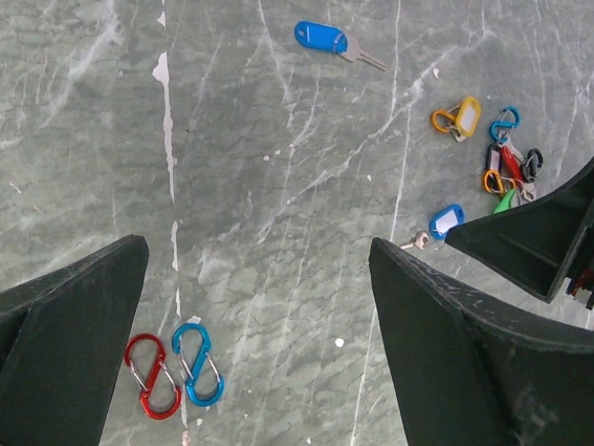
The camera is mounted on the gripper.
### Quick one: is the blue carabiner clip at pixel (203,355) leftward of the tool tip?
Yep

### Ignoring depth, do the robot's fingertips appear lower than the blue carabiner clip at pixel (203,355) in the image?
Nope

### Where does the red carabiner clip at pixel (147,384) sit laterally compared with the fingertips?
Left by 7.4 centimetres

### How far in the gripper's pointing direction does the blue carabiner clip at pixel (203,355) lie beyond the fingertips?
0.6 centimetres

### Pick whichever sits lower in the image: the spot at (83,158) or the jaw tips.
The jaw tips

